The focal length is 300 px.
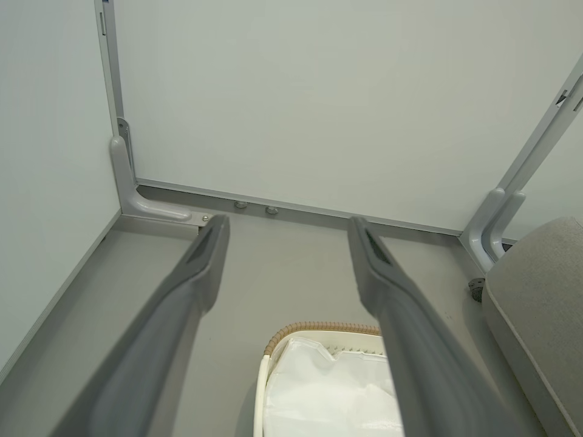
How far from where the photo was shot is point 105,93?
1.877 feet

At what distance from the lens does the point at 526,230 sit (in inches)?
36.35

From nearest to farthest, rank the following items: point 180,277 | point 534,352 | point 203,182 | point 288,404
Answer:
point 180,277, point 288,404, point 534,352, point 203,182

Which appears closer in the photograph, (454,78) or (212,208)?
(454,78)

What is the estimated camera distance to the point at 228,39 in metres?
0.636

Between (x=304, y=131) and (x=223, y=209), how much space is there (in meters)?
0.354

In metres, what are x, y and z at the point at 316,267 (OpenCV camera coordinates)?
(0.068, 0.135, 0.806)

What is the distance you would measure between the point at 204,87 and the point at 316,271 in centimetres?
53.8

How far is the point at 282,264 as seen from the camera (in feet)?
2.606

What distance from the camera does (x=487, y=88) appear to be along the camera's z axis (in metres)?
0.689

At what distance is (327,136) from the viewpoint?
0.761 metres

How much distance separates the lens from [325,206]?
0.883 m

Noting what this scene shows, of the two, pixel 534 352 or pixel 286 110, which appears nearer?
pixel 534 352

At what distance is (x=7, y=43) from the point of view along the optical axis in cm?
32.6

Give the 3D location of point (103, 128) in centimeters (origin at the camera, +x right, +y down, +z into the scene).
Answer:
(-38.5, -18.5, 58.7)

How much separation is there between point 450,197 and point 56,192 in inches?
36.70

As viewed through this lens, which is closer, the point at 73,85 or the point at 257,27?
the point at 73,85

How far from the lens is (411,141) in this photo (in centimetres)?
76.4

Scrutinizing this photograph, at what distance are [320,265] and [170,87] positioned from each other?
589 mm

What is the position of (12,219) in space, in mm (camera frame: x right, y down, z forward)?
(-382, 1, 374)

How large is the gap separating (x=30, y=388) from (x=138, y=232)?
1.405 ft

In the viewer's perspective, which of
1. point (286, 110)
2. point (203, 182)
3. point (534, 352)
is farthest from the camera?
point (203, 182)

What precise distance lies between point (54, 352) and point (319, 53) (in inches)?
31.63
